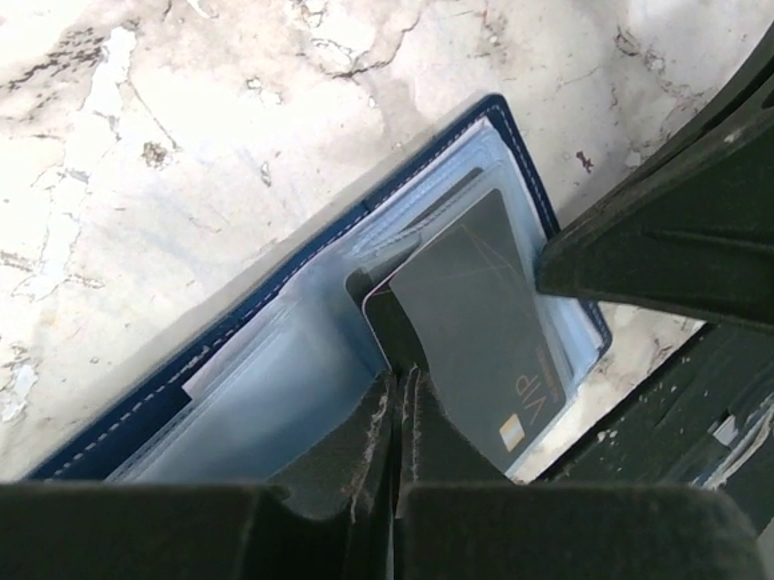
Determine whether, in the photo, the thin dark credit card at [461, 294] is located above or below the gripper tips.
above
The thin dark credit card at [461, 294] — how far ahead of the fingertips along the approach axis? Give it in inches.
1.1
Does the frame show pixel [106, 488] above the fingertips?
no
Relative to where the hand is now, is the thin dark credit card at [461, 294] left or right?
right
